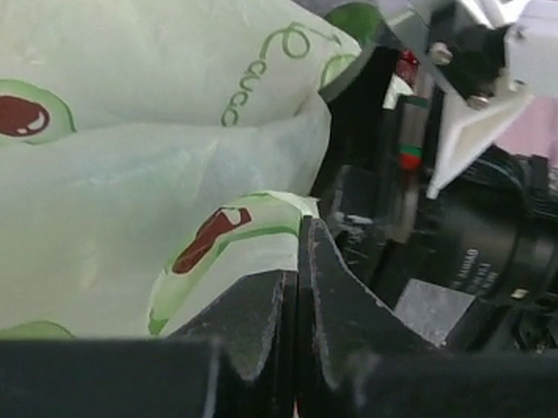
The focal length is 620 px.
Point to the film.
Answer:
[79, 137]

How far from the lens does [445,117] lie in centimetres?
18.6

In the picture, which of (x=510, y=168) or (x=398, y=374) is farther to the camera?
(x=510, y=168)

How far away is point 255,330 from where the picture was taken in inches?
3.33

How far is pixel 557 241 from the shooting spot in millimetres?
216

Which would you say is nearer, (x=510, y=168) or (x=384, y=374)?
(x=384, y=374)

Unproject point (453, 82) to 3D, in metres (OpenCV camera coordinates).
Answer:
(0.048, -0.035, 0.167)

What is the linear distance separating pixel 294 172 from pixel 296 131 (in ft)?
0.06

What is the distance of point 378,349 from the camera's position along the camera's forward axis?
3.11 inches

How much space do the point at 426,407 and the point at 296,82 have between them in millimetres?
293

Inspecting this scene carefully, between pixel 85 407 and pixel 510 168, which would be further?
pixel 510 168

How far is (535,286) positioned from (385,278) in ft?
0.18

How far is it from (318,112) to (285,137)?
0.063ft

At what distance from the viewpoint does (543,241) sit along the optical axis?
21.5cm

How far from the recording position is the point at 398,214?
0.624 ft

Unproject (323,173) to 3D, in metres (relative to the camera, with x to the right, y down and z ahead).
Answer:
(0.020, -0.016, 0.274)

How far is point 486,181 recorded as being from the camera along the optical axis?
218 millimetres

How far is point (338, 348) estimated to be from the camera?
78mm
